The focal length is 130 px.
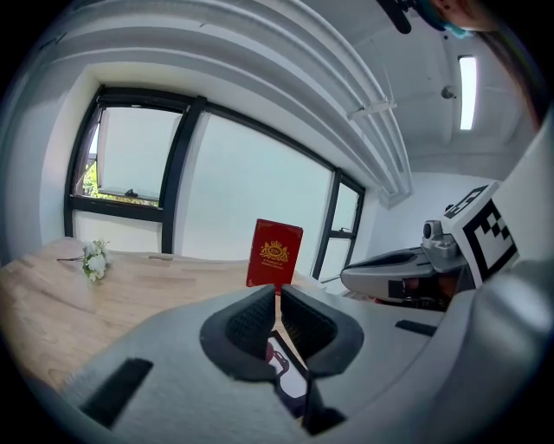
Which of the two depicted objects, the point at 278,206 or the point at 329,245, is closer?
the point at 278,206

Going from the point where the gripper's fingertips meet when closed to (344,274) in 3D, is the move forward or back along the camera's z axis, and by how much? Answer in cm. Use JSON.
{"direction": "forward", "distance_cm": 2.1}

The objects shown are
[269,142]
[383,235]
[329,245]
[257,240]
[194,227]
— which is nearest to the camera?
[257,240]

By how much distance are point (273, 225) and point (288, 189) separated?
92.6 cm

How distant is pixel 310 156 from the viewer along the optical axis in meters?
1.33

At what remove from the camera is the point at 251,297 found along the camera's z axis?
80 mm

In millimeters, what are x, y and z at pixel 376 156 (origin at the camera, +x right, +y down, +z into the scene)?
(1279, -826, 1328)

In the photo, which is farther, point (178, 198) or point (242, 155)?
point (242, 155)

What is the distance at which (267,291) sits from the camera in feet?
0.30

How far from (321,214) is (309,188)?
39.6cm

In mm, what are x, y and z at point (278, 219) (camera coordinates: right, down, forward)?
(13, -12, 1292)

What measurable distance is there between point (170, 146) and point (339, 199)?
6.487 ft

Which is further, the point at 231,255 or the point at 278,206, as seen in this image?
the point at 278,206

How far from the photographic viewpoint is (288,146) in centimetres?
121.0

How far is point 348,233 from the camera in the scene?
6.599 feet

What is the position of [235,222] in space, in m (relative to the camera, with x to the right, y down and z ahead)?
(-0.346, 0.012, 1.068)

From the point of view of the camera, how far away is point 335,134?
1082mm

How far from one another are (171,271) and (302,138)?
1376mm

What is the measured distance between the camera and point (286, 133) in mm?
1071

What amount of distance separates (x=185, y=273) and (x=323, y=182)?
163.0cm

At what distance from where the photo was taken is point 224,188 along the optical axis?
0.98 metres

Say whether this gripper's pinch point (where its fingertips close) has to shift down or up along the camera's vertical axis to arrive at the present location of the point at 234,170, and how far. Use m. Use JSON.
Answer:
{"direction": "up", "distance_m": 0.465}

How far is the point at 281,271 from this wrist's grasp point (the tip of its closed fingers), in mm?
370

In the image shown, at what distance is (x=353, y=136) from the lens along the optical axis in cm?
112.6

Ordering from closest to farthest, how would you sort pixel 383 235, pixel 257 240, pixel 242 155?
pixel 257 240 → pixel 242 155 → pixel 383 235

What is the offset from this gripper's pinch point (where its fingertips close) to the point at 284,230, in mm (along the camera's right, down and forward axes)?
(17, -22, 336)

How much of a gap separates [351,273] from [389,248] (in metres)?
3.29
